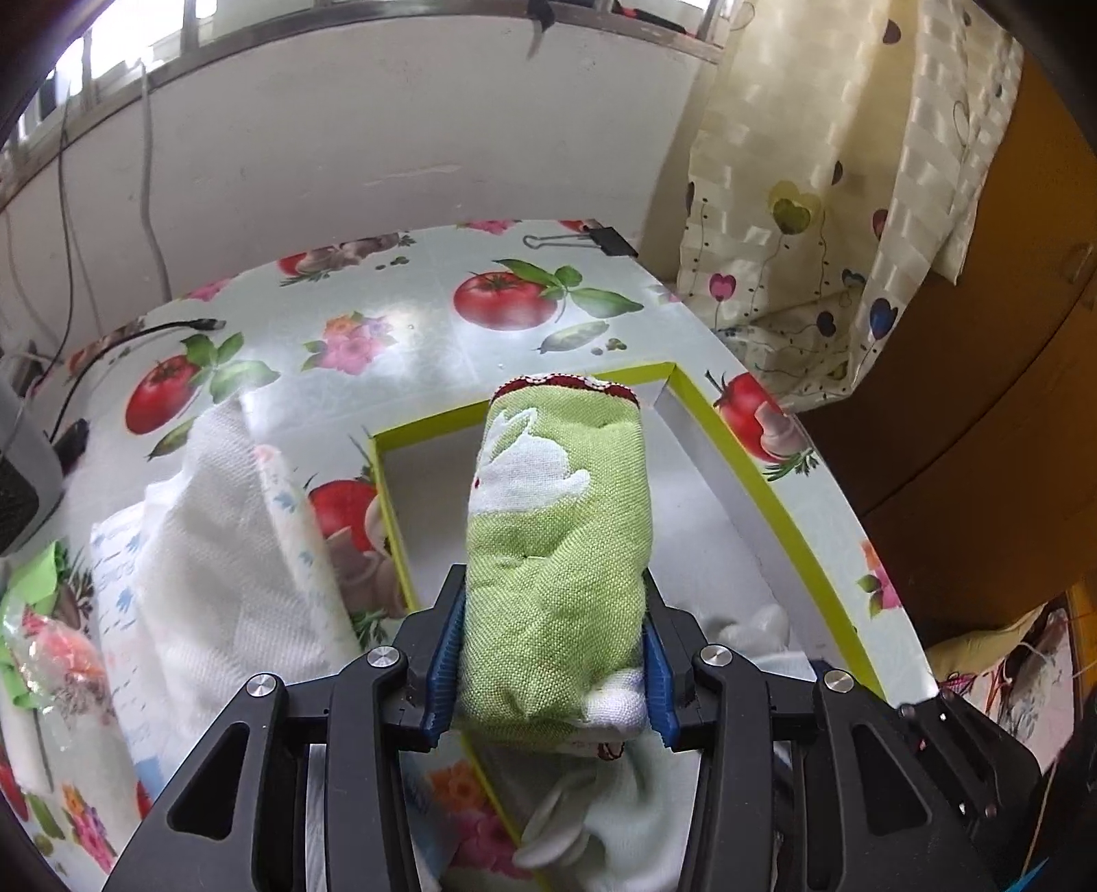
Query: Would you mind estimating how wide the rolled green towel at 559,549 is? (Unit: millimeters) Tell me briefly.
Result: Somewhere near 45 millimeters.
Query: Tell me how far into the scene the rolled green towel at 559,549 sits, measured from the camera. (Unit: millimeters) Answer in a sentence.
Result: It's 98 millimeters away.
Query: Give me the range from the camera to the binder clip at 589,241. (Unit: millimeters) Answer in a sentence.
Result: It's about 325 millimeters away.
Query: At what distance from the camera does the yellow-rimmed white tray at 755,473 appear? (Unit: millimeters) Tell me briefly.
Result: Around 172 millimeters.
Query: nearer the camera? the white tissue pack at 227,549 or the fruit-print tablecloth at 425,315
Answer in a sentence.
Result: The white tissue pack is closest.
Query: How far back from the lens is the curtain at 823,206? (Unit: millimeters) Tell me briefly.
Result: Approximately 365 millimeters.
